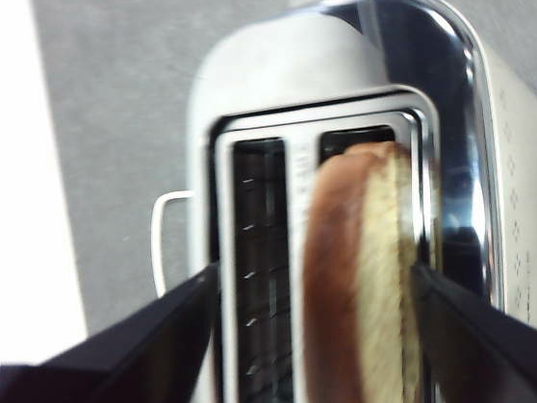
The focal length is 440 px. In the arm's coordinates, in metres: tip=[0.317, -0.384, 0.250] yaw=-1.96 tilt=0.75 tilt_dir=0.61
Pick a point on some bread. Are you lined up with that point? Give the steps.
Bread: at (361, 284)
Where the gripper would land, going straight down: (355, 267)
Offset right in the picture: about 0.000 m
Offset up in the picture: about -0.006 m
Picture right, in the arm's axes = (cos(yaw), sin(yaw)) = (cos(-1.96), sin(-1.96)) = (-0.379, -0.925)
Picture up, in the arm's axes = (-sin(yaw), cos(yaw)) = (0.925, -0.379)
Move = offset right * picture right + offset up * picture up = 0.000 * (-0.379, -0.925) + (-0.006) * (0.925, -0.379) = (-0.006, 0.002) m
New position = tip + move = (0.317, -0.384) + (-0.006, 0.002) = (0.311, -0.382) m
Distance to move = sqrt((-0.006)^2 + 0.002^2) = 0.006 m
Lined up (within 0.02 m)? 0.006 < 0.02, so yes
